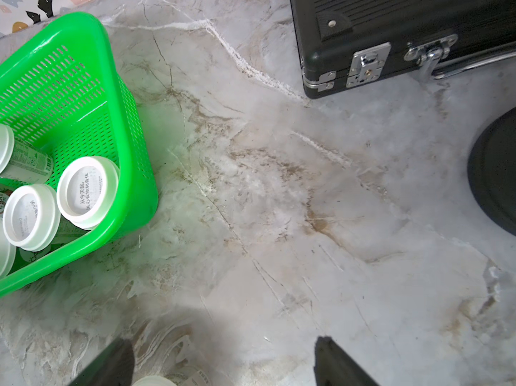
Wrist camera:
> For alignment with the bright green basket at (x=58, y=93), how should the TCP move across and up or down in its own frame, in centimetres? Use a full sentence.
To center the bright green basket at (x=58, y=93) on the tool axis, the gripper moves 23.7cm to the left and 7.7cm up.
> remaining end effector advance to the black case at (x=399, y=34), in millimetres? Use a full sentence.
Depth-wise, along the approach, the black case at (x=399, y=34) lies in front of the fingers by 163mm.
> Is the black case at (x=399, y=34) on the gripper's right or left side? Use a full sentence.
From the hand's current position, the black case at (x=399, y=34) is to the right.
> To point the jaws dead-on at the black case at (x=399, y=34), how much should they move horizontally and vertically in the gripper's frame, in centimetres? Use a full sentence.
The alignment correction needed for the black case at (x=399, y=34) in the gripper's own frame is 13.5cm to the right and 12.0cm up.
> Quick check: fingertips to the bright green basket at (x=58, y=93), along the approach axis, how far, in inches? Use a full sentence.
The bright green basket at (x=58, y=93) lies ahead of the gripper tips, along the gripper axis, by 12.2in.
